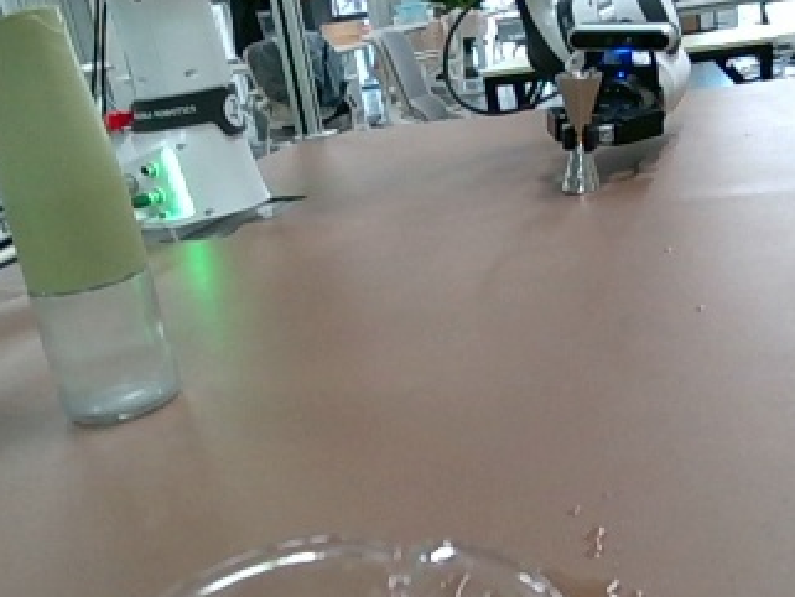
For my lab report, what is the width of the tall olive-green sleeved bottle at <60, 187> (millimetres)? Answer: 66
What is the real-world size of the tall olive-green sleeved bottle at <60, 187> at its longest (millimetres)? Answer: 229
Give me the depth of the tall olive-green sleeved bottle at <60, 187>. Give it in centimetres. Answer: 52.9
